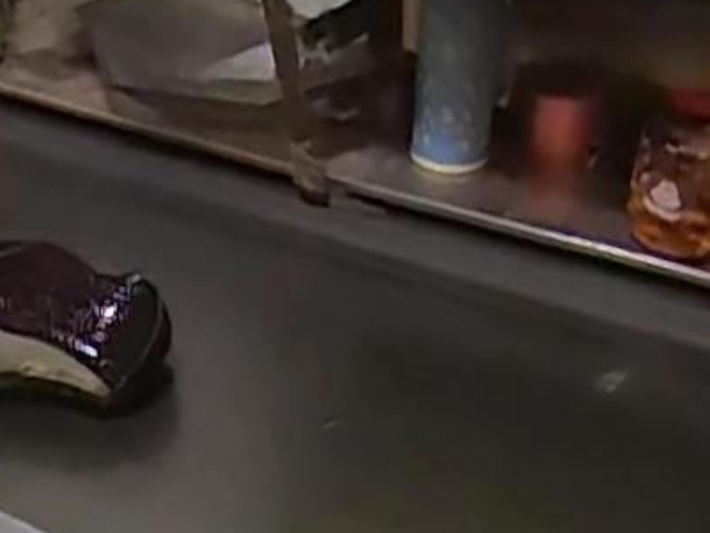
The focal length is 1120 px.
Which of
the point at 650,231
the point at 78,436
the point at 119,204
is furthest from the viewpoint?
the point at 119,204

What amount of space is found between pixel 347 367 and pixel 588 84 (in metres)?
0.376

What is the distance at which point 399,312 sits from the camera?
943 mm

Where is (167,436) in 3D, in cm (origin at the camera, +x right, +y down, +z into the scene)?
(-13.3, 12.1, 79.2)

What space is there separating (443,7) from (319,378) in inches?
14.03

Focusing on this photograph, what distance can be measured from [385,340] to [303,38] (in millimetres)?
287

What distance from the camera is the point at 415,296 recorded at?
3.119 feet

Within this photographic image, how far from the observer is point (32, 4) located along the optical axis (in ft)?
4.186

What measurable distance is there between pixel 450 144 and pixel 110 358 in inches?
17.12

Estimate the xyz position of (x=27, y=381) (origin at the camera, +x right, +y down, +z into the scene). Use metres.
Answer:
(-0.224, 0.079, 0.758)

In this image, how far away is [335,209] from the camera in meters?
1.049

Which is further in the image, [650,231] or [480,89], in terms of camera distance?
[480,89]

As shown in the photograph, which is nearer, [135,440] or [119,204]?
[135,440]

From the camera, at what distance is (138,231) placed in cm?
105.2

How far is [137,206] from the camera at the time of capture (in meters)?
1.030

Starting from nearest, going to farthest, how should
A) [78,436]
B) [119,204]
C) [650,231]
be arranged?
[78,436] → [650,231] → [119,204]

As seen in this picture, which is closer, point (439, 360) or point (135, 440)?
point (135, 440)

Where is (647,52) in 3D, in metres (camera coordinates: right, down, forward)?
(0.264, -0.194, 1.028)

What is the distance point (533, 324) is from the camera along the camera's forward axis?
0.935 m

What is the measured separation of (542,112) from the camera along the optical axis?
109.1 cm

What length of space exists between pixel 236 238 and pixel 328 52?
21.4 centimetres

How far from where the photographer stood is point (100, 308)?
2.522 feet

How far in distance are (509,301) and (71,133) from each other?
45.8cm
